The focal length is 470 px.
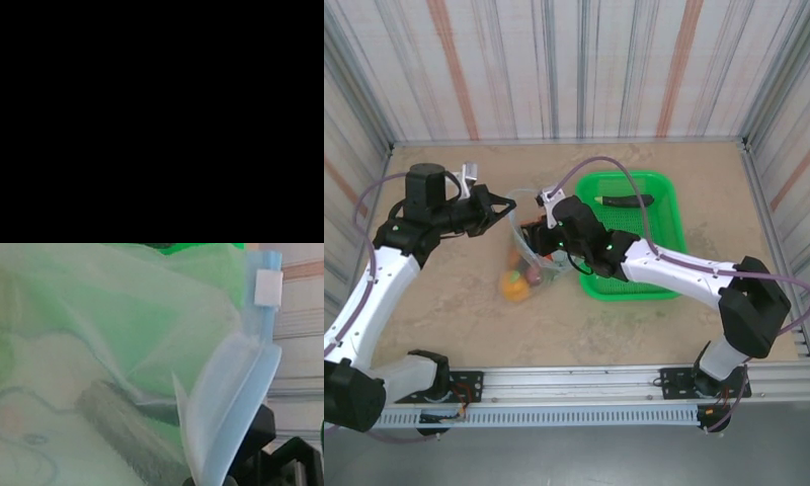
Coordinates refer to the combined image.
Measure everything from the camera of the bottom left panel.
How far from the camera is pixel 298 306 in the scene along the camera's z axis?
0.83 m

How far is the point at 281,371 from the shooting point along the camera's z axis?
845 millimetres

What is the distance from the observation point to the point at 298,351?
82.8cm

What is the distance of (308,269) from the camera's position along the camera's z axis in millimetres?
813

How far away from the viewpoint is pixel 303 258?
819 millimetres

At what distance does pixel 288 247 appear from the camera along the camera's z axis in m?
0.83

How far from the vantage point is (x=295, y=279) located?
2.718ft

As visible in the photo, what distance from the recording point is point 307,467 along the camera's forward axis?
196 mm

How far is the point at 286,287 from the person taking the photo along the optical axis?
839 millimetres
